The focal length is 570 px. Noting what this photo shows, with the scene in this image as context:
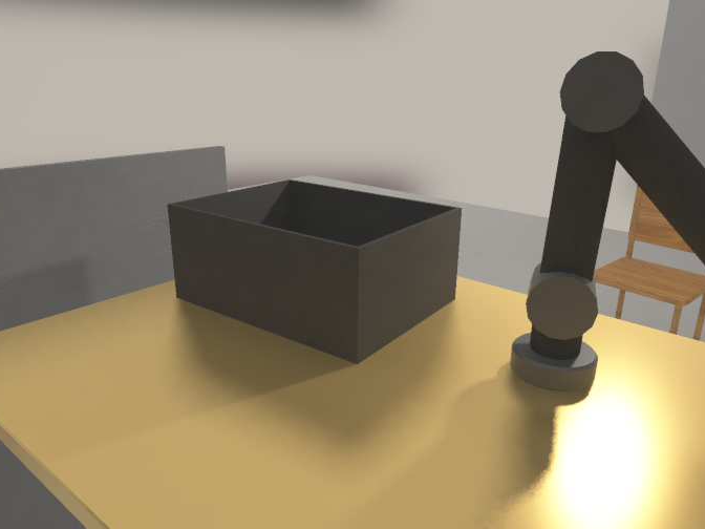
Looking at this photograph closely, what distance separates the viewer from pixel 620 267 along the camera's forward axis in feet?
8.806

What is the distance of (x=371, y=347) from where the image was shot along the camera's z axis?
817mm

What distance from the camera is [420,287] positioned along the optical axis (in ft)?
2.954

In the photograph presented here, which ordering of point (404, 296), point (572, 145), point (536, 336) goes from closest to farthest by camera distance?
point (572, 145) < point (536, 336) < point (404, 296)

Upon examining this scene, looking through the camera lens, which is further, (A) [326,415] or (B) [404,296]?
(B) [404,296]

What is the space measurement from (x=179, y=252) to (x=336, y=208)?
315mm

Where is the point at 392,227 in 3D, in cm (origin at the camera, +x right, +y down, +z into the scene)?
(7.6, -7.0, 105.5)

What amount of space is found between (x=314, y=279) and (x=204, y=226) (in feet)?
0.770

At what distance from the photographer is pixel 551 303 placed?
0.703 m

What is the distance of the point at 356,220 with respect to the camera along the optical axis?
1.104 metres

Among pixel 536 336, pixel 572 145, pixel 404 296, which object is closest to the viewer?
pixel 572 145

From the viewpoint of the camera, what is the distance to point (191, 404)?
0.699m

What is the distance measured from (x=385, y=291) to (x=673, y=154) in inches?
15.80

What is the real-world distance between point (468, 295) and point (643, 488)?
51.7 centimetres

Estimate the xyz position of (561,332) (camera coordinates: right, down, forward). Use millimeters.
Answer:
(266, 86, 709)

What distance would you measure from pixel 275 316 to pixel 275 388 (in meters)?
0.162

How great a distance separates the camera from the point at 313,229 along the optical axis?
1178 millimetres

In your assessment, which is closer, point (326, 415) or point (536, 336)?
point (326, 415)

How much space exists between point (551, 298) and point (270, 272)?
0.404m

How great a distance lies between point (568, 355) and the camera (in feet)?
2.410

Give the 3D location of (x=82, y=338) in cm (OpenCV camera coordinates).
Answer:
(-40.6, 11.1, 86.6)

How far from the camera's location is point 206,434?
2.110 feet
